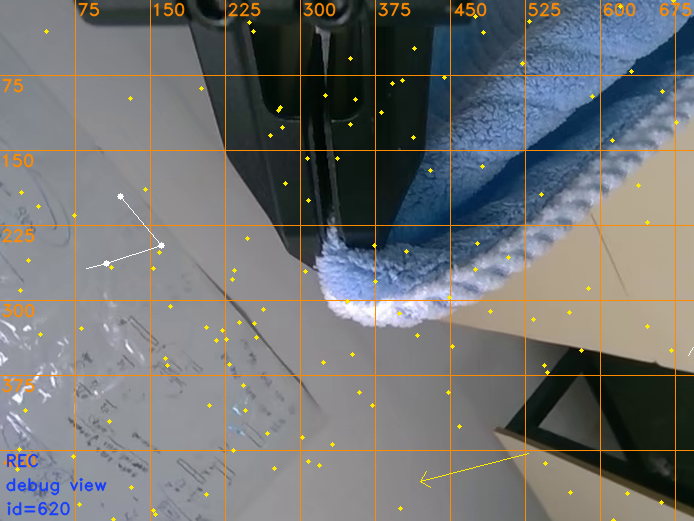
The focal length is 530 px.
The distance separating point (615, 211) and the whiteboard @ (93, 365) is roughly 41.4 in.
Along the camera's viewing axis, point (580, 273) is 28.1 in out.
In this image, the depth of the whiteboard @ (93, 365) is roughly 45.3 in.
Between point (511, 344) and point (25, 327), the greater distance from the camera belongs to point (511, 344).
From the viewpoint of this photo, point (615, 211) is 23.7 in away.
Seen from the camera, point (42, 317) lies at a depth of 43.6 in.
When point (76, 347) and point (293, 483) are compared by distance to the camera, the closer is point (76, 347).
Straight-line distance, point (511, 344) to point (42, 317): 51.9 in.
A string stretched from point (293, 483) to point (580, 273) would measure 38.4 in.
